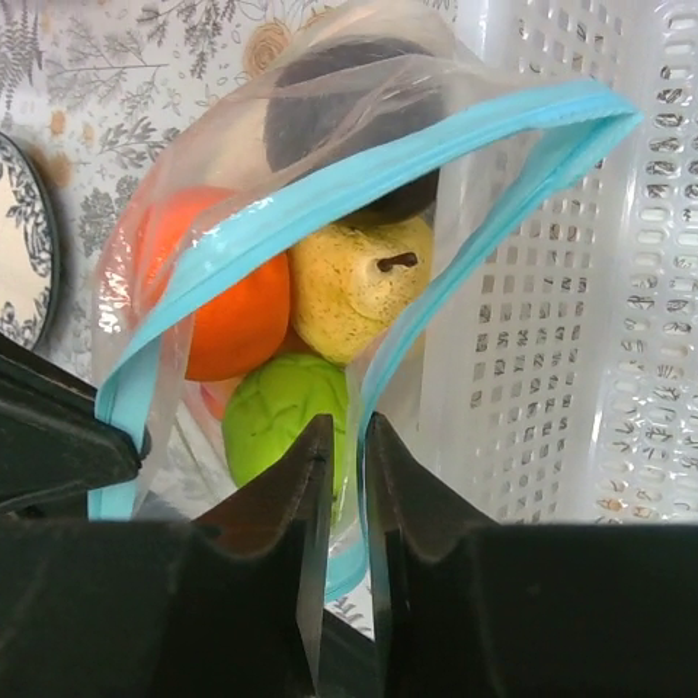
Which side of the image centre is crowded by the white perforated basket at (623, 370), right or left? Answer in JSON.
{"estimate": "right"}
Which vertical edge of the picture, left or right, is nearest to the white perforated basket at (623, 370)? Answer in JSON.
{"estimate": "right"}
